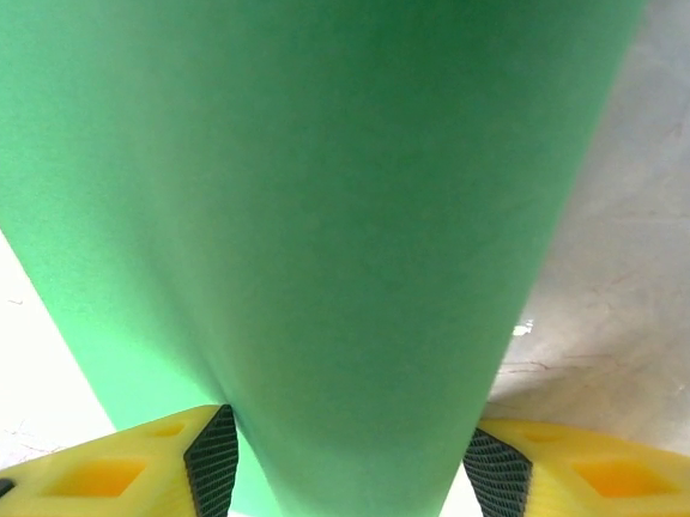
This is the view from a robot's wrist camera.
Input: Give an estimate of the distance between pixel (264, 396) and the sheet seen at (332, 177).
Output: Approximately 4.9 centimeters.
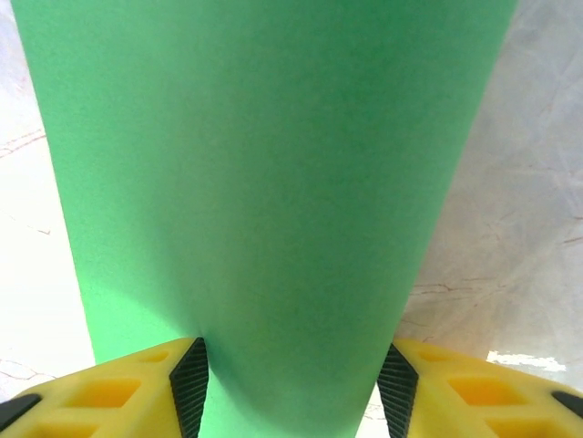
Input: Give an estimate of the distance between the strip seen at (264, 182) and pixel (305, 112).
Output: Approximately 1.6 centimeters.
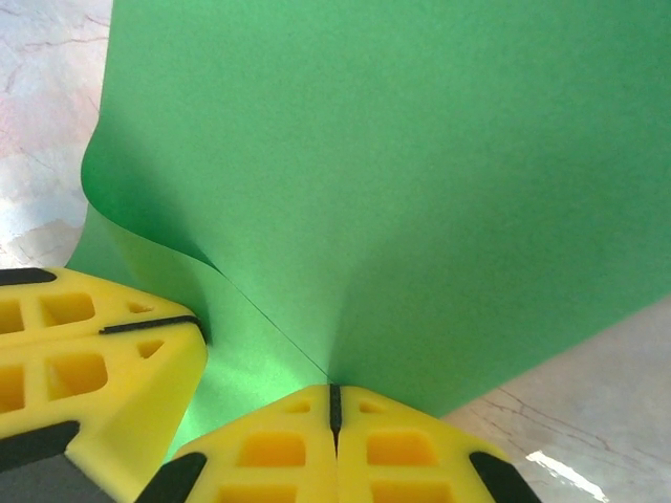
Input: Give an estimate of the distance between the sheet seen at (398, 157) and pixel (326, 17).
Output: Approximately 2.2 centimeters.
